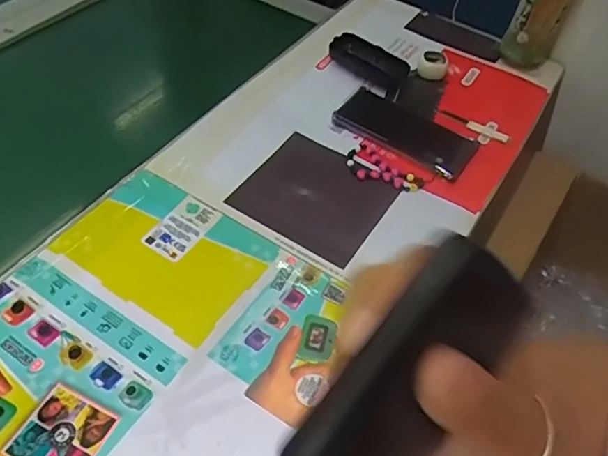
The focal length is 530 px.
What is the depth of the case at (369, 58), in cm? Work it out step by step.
Endpoints: (331, 41), (404, 80)
True span ≈ 11.1 cm
Span in pixels = √((404 - 331)² + (80 - 41)²) = 83 px
Distance = focal length × true span / span in pixels = 530 × 11.1 / 83 = 70.9 cm
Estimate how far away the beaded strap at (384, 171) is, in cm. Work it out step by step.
Endpoints: (352, 148), (414, 191)
True span ≈ 8.4 cm
Span in pixels = √((414 - 352)² + (191 - 148)²) = 75 px
Distance = focal length × true span / span in pixels = 530 × 8.4 / 75 = 59.4 cm
